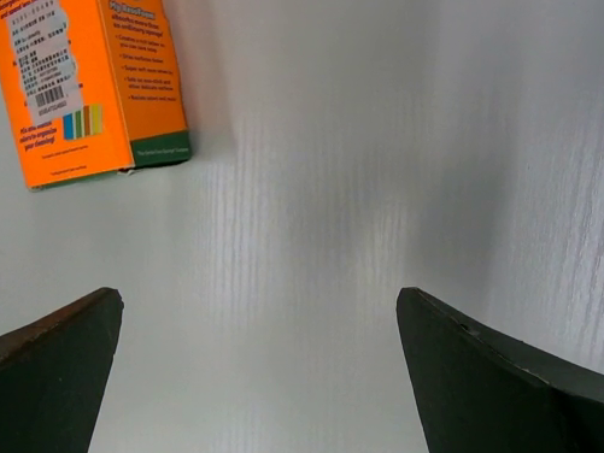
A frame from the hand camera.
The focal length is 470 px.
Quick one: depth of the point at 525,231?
18.9 cm from the camera.

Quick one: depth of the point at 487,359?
9.0 cm from the camera.

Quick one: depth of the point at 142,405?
28.4 cm from the camera.

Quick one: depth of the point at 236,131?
22.6 cm from the camera.

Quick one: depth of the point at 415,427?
22.1 cm from the camera.

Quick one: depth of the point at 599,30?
16.9 cm from the camera.

